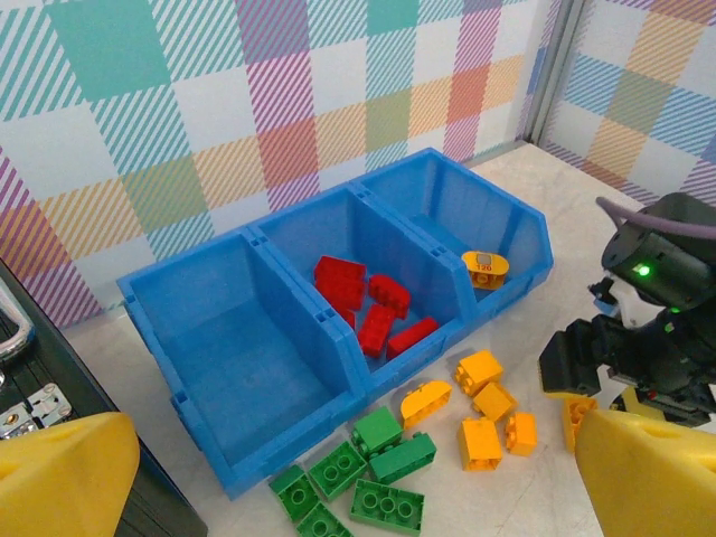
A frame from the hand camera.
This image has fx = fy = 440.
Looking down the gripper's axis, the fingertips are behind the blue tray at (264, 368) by 0.342 metres.
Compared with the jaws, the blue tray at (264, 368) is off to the left.
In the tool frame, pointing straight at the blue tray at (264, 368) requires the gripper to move down.
